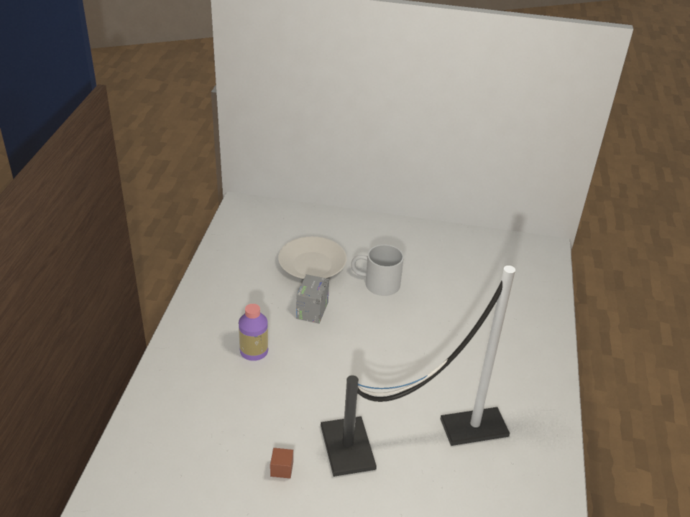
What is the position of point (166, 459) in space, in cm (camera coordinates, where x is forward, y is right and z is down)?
(148.6, -32.4, 36.6)

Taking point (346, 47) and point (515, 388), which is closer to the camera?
point (515, 388)

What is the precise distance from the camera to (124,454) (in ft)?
4.891

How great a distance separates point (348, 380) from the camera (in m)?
1.405

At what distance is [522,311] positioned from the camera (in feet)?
6.031

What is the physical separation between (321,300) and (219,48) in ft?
2.104

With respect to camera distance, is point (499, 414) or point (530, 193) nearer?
point (499, 414)

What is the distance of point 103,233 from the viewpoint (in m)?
2.149

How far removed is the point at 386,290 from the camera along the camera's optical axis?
1848 mm

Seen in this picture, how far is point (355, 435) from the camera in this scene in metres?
1.529

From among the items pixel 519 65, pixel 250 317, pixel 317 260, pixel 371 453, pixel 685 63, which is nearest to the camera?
pixel 371 453

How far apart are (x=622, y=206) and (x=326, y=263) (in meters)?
2.048

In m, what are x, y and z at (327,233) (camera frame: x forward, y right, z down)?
(2.030, -0.044, -0.063)

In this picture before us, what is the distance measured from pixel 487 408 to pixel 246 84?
0.938m

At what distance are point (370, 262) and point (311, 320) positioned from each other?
0.186 meters

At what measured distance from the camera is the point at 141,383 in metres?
1.624

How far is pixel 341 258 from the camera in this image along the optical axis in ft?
6.323
